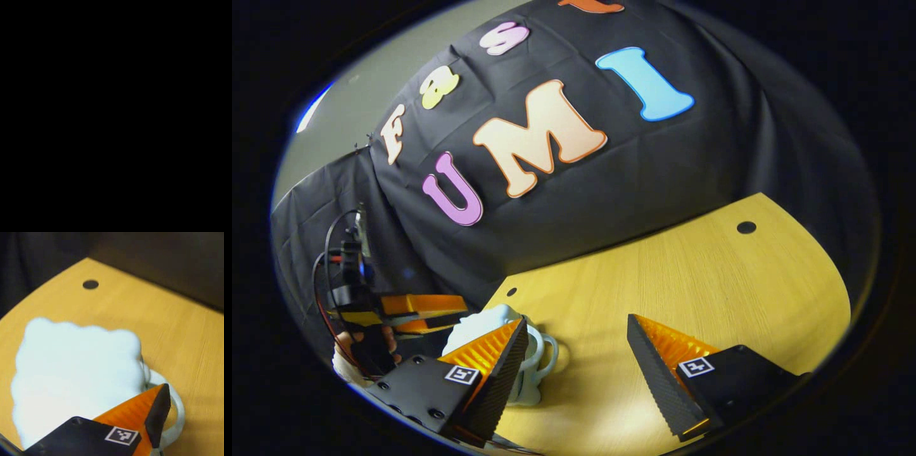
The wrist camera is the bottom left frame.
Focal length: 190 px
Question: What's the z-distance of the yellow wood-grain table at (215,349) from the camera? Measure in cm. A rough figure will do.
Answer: 46 centimetres

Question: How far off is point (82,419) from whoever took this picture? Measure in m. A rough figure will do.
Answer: 0.10 metres

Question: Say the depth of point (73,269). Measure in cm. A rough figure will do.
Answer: 67 centimetres

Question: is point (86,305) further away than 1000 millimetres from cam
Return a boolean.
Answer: false

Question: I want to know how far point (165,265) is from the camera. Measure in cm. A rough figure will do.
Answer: 51 centimetres

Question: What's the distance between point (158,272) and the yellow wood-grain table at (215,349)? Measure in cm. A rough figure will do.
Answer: 34 centimetres

